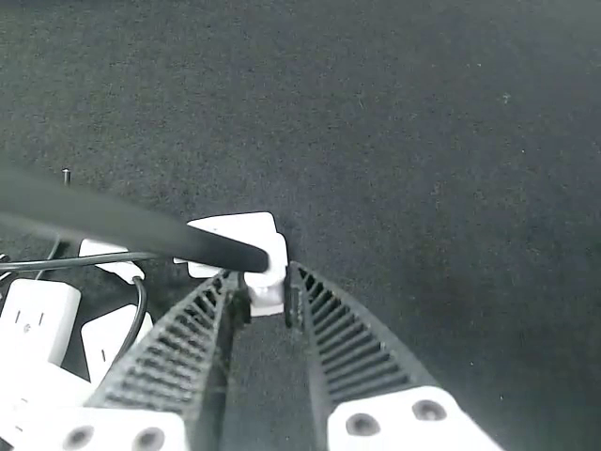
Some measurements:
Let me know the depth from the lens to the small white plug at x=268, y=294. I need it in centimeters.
12.9 centimetres
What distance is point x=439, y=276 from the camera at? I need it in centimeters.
23.4 centimetres
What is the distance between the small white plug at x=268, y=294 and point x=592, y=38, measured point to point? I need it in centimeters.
33.0 centimetres
